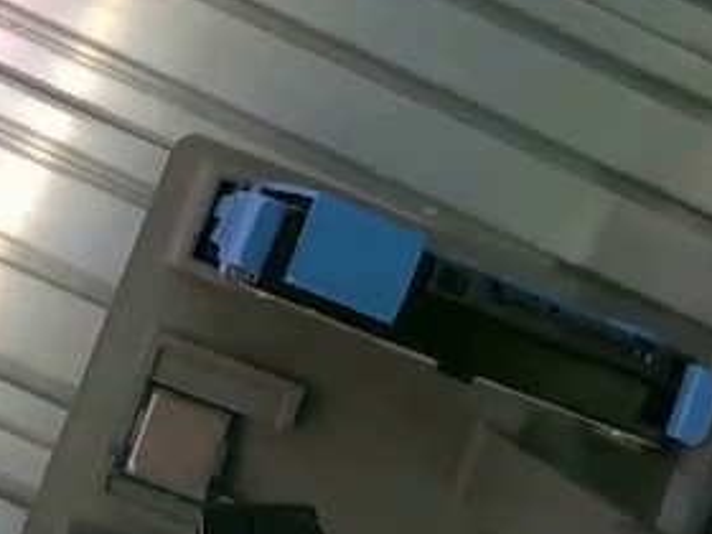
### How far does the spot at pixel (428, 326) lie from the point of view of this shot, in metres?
0.232

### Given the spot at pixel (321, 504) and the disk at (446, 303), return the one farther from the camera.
spot at pixel (321, 504)

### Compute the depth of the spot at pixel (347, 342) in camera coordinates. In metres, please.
0.378

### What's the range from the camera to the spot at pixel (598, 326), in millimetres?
241

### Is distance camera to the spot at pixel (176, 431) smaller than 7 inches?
nope

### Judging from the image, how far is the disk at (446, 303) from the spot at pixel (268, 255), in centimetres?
4.2

